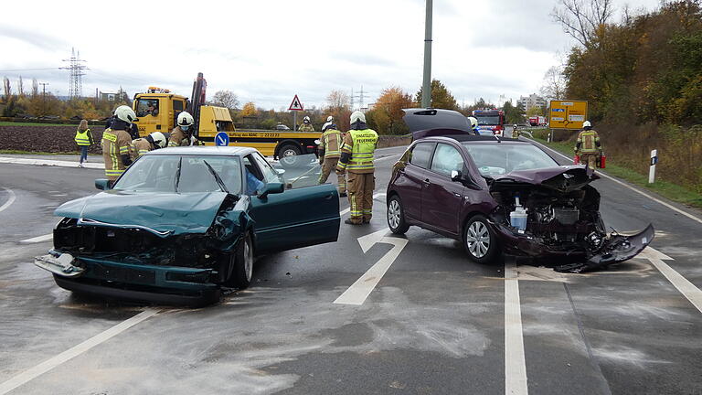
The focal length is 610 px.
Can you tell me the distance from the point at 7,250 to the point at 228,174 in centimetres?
374

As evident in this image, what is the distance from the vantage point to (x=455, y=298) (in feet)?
20.0

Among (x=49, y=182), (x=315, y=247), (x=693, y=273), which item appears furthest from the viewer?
(x=49, y=182)

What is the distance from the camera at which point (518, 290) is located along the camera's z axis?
21.2 ft

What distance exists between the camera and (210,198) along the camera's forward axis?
6062 mm

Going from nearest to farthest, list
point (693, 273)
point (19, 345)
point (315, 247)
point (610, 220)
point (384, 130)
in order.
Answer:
point (19, 345), point (693, 273), point (315, 247), point (610, 220), point (384, 130)

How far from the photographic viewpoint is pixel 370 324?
205 inches

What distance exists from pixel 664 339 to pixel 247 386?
130 inches

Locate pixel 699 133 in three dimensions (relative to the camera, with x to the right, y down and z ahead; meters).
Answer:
(12.63, -2.33, 21.92)

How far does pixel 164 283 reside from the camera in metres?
5.43

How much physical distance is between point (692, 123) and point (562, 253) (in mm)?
27401

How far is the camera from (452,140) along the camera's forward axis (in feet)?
29.3

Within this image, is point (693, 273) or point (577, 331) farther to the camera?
point (693, 273)

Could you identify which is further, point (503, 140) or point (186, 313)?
point (503, 140)

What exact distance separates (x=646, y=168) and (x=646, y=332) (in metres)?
21.1

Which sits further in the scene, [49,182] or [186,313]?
[49,182]

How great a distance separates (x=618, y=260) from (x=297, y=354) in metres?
4.77

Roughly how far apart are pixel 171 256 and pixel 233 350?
4.94ft

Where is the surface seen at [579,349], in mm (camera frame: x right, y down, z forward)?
(1728, 1153, 4586)

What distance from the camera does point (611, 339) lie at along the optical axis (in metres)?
4.83

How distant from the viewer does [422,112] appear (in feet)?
39.1

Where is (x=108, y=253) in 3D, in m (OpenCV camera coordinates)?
(-2.28, 0.53, 5.68)

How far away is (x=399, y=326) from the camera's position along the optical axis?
512 centimetres
